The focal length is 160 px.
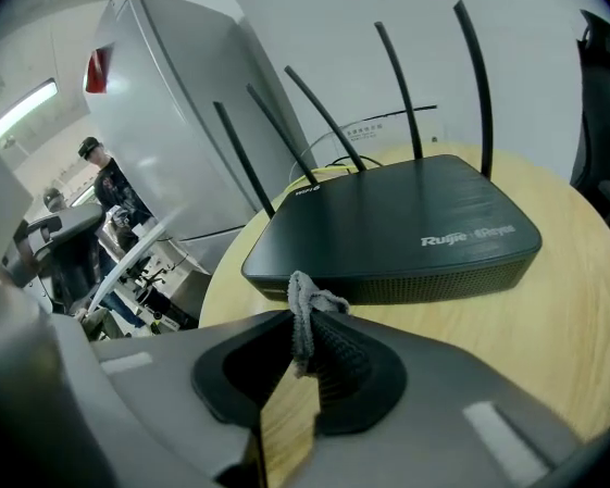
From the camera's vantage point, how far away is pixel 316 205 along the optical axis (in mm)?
181

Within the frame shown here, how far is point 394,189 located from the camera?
14.3cm

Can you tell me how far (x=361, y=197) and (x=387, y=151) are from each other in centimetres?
28.8

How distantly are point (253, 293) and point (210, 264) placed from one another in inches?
23.30

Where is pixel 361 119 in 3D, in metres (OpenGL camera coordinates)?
(0.155, 0.340, -0.364)

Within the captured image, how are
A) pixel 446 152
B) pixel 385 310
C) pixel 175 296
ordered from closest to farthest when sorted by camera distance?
pixel 385 310 → pixel 446 152 → pixel 175 296

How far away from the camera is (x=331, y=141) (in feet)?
1.46

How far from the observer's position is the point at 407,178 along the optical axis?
0.15 m

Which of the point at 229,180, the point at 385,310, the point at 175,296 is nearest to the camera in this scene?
the point at 385,310

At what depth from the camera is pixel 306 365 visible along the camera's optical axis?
10.5 centimetres

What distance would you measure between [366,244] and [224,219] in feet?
1.33

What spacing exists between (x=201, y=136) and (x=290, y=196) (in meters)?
0.26

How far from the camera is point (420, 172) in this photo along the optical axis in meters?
0.15

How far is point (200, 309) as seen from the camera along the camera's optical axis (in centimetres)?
52.1

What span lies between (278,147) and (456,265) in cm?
64.7

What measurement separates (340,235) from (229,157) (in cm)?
36.7

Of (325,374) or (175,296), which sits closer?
(325,374)

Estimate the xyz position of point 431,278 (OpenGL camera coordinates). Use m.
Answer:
(0.073, -0.021, -0.081)

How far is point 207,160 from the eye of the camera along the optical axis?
0.975ft

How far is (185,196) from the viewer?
0.40 metres

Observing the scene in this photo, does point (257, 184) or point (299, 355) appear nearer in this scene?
point (299, 355)

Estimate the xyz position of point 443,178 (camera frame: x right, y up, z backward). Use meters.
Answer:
(0.134, 0.061, -0.123)

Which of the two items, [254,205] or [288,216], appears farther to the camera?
[254,205]
